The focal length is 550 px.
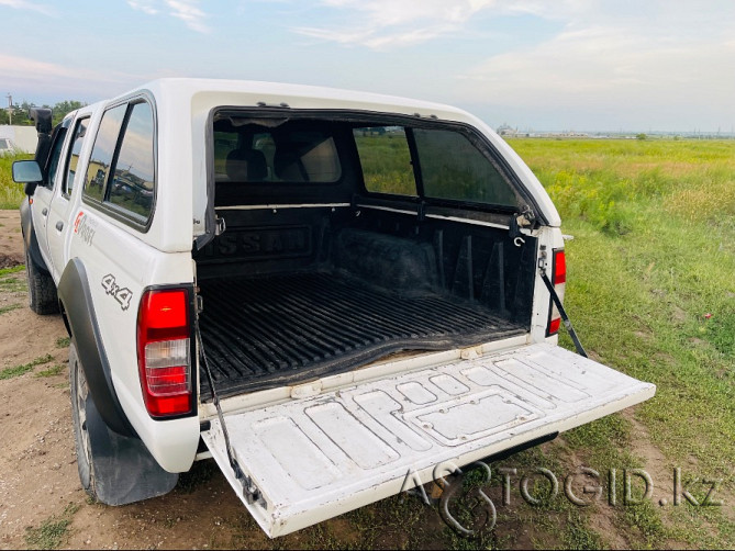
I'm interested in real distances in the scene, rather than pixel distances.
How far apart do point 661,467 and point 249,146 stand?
12.0ft

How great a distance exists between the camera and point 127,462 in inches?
98.4

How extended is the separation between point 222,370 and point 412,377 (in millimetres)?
913

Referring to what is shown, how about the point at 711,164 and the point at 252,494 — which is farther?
the point at 711,164

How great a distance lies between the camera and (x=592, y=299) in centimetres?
614

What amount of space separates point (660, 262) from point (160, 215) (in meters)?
7.31

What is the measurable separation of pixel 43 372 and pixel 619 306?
17.9 ft

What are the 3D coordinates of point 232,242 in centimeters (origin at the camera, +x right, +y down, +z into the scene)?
(-115, -29, 473)

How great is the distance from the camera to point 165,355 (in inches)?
78.5

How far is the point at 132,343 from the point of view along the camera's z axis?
203 centimetres

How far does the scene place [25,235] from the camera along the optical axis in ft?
17.2

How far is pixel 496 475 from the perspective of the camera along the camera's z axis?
3112 millimetres

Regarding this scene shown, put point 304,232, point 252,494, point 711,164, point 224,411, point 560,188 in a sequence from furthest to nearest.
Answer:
point 711,164 > point 560,188 > point 304,232 > point 224,411 > point 252,494

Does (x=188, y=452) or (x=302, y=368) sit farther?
(x=302, y=368)

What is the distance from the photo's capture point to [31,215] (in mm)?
4981

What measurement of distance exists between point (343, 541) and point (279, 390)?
0.80 m

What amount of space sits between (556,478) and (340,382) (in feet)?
4.82

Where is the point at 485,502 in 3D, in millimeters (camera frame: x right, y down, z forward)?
(608, 1172, 2868)

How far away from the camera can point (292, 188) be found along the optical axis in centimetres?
483

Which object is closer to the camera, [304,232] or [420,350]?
[420,350]

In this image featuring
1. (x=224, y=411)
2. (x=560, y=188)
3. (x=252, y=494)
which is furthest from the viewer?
(x=560, y=188)

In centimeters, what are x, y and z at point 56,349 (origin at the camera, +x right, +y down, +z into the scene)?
(-262, 63, 468)

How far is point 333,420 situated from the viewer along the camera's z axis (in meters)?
2.23
